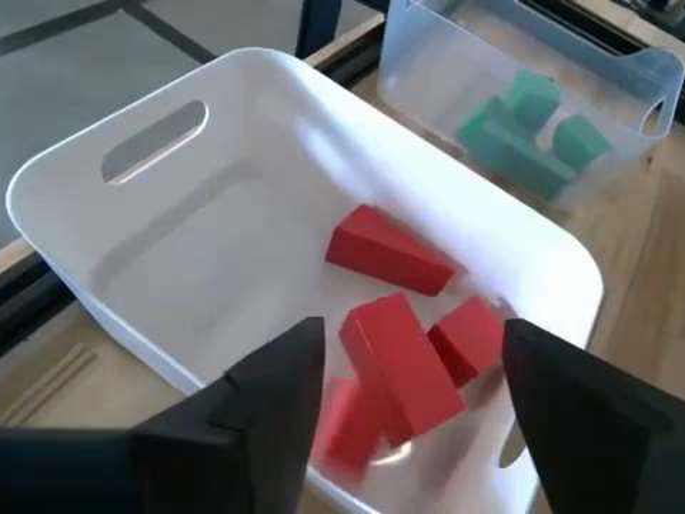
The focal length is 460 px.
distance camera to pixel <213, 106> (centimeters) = 22.7
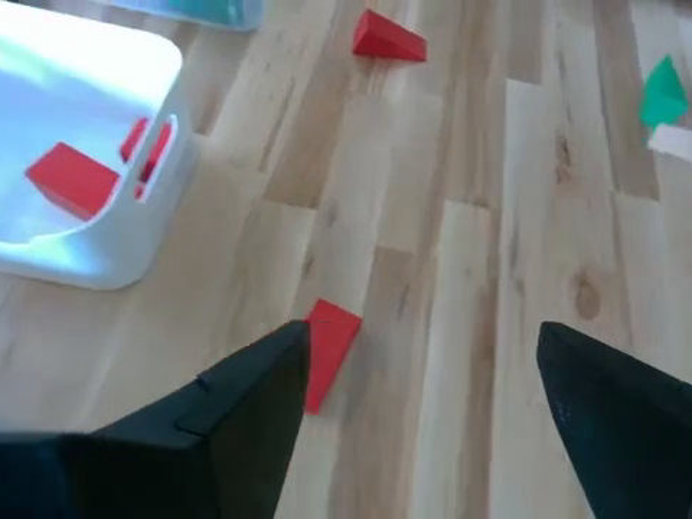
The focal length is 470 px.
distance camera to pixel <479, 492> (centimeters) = 25.5
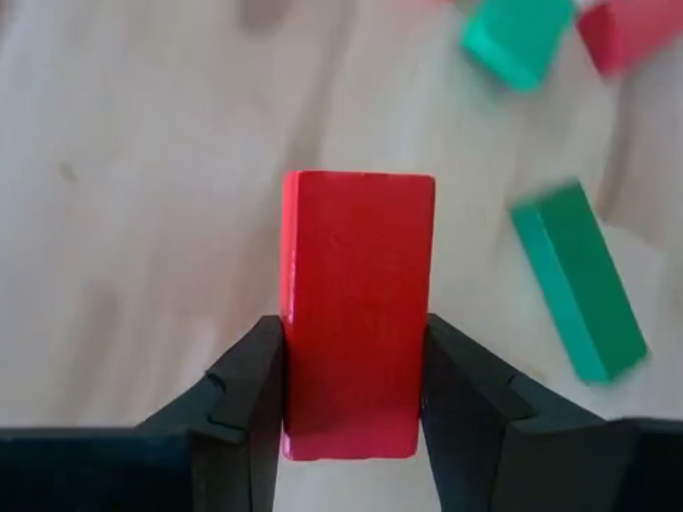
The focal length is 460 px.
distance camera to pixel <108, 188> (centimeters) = 13.1
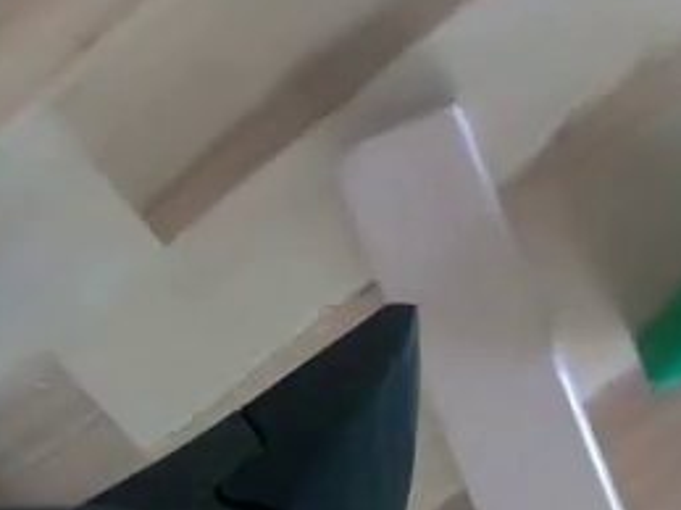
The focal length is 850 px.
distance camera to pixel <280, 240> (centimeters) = 20.2
